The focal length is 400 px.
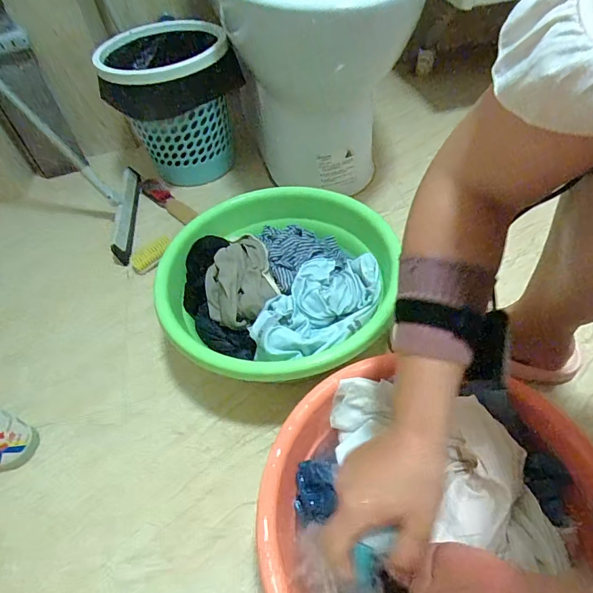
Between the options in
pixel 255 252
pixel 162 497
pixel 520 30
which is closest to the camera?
pixel 520 30

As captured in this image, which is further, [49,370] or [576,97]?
[49,370]

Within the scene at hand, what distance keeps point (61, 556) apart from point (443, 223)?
577 mm

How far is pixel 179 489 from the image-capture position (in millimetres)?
533

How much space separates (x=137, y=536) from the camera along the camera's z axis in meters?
0.50

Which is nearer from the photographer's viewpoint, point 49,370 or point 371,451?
point 371,451

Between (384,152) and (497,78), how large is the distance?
766 mm

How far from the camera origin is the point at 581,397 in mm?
563

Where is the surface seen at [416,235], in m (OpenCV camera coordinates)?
(0.105, -0.053, 0.352)

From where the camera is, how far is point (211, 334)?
1.953ft

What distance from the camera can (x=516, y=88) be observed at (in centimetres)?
22.3

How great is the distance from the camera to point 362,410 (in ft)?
1.54

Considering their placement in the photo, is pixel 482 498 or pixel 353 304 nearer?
pixel 482 498

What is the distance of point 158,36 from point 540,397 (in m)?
1.02

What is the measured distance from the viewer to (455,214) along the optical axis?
0.33 meters

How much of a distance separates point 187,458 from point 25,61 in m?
0.88

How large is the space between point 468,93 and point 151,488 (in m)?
1.03

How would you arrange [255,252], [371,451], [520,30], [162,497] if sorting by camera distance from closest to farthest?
1. [520,30]
2. [371,451]
3. [162,497]
4. [255,252]

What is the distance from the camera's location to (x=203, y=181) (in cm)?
96.1

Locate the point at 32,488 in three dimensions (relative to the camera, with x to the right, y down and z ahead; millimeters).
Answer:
(-357, 259, 545)

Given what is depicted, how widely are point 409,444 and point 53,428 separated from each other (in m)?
0.54

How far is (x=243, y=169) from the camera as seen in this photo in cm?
96.5

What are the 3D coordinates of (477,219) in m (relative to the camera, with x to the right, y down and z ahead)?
(0.146, -0.062, 0.325)
